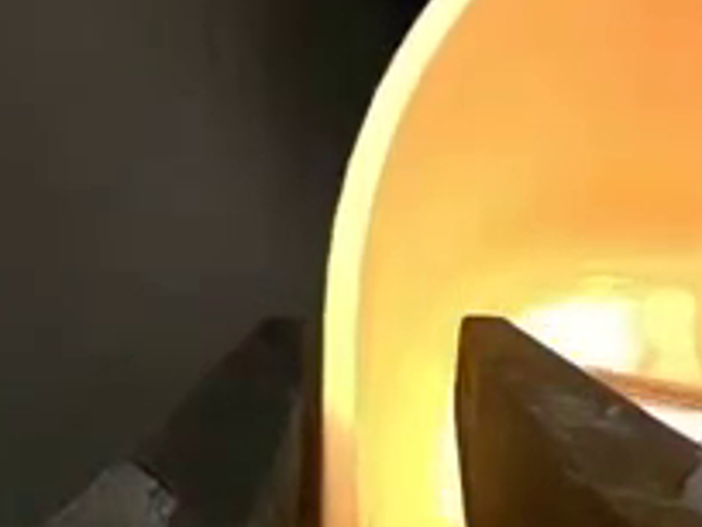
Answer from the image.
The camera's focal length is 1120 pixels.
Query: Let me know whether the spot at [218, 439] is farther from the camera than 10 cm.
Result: No.
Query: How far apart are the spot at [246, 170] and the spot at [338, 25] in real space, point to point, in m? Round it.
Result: Around 0.04 m, point to point.
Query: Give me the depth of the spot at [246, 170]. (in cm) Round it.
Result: The spot at [246, 170] sits about 22 cm away.
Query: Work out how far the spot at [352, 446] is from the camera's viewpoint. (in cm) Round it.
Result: I'd estimate 9 cm.
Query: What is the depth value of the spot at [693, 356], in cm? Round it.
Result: About 19 cm.
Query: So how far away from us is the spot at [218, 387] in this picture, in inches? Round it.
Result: Somewhere near 3 in.
